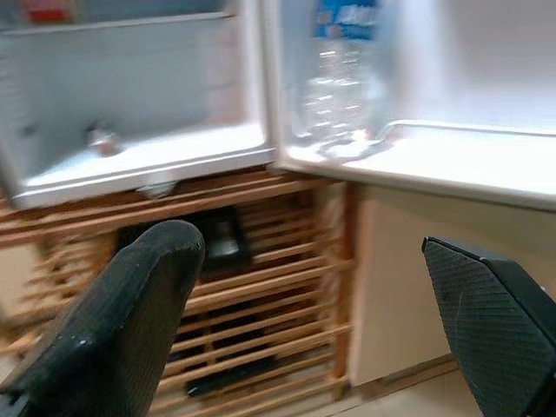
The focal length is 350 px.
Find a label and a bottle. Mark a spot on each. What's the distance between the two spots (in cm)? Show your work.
Label: at (342, 19), depth ~ 33.4 cm
Bottle: at (339, 103), depth ~ 37.3 cm
Gap in the image plane ~ 6.9 cm
Depth gap = 37.3 - 33.4 = 3.9 cm
Straight-line distance = sqrt(gap in the image plane**2 + depth gap**2) = sqrt(6.9**2 + 3.9**2) = 7.9 cm
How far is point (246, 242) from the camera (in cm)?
67.2
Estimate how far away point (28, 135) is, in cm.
53.3
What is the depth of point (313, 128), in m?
0.398
